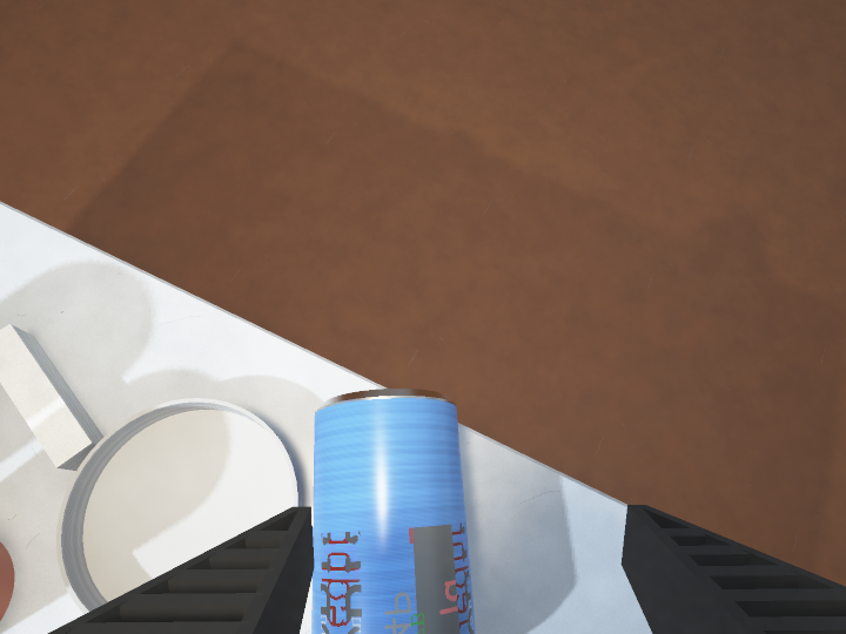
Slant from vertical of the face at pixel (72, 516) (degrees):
1
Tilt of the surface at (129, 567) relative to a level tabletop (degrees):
0
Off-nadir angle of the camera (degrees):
22
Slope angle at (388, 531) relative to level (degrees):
3
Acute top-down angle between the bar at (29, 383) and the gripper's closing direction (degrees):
48
